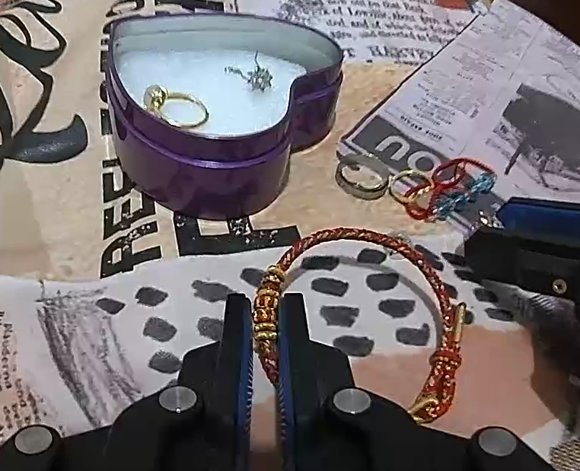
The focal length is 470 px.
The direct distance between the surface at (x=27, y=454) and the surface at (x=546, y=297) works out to 6.4 in.
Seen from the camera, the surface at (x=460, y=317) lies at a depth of 5.4 in.
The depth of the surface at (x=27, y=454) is 2.4 in.
